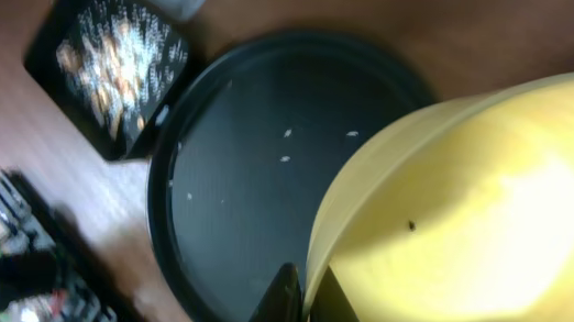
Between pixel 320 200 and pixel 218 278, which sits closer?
pixel 320 200

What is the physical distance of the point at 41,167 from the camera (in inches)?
22.29

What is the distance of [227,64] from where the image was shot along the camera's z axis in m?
0.434

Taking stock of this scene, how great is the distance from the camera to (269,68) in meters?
0.420

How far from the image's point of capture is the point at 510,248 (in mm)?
133

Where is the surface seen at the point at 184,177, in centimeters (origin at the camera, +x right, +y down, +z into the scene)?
(-12.9, 2.1, 45.7)

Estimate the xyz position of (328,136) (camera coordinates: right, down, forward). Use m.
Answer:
(0.045, -0.026, 0.386)

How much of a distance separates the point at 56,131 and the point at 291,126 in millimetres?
395

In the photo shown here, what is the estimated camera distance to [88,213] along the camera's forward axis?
1.704ft

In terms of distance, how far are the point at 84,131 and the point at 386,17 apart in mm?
420

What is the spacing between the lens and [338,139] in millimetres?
382

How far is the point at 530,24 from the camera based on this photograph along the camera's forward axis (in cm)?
32.3

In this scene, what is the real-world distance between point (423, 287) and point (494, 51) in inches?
11.38

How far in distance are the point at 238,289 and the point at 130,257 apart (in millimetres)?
167

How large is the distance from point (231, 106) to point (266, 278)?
206 millimetres

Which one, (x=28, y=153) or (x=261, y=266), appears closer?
(x=261, y=266)

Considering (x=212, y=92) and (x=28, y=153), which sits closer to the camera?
(x=212, y=92)

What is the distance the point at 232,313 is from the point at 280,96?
257 mm

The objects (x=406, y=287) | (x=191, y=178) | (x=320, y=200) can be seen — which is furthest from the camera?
(x=191, y=178)

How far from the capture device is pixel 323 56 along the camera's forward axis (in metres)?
0.394

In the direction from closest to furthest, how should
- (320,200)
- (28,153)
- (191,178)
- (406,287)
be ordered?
(406,287) → (320,200) → (191,178) → (28,153)

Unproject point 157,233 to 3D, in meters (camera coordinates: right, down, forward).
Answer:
(-0.160, 0.090, 0.452)

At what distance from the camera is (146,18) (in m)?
0.503
